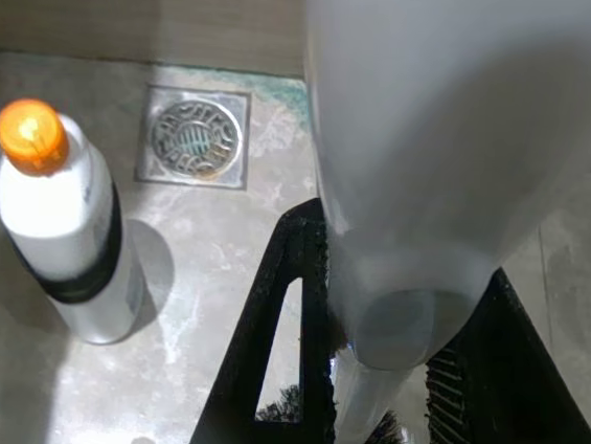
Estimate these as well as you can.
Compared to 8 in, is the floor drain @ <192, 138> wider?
No

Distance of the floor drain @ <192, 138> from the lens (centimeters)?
About 64.6 cm

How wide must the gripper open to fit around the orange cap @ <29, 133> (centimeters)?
About 3.0 cm

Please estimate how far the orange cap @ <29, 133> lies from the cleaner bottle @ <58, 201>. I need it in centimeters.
About 4.1 cm

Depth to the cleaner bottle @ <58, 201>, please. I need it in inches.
About 13.7 in

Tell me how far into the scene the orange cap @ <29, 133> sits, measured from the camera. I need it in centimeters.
About 32.1 cm

